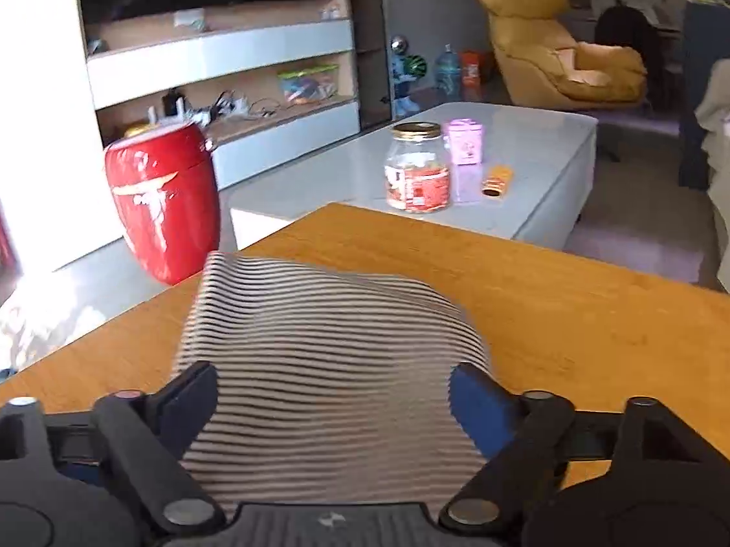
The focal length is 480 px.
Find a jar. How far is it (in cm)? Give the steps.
Position in the image: (417, 157)
Edge pixels: (385, 167), (449, 167)
Span in the image = 449 - 385 = 64 px
Real span ≈ 10.9 cm
Distance from the camera = focal length × real span / span in the image = 480 × 10.9 / 64 = 81.8 cm
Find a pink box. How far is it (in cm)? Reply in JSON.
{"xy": [464, 131], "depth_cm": 98.6}
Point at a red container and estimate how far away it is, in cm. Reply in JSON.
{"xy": [158, 172], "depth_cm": 96.2}
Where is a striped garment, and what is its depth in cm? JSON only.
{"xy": [334, 367], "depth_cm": 19.7}
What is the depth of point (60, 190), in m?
1.708
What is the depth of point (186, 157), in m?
0.982
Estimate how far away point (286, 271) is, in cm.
24.5
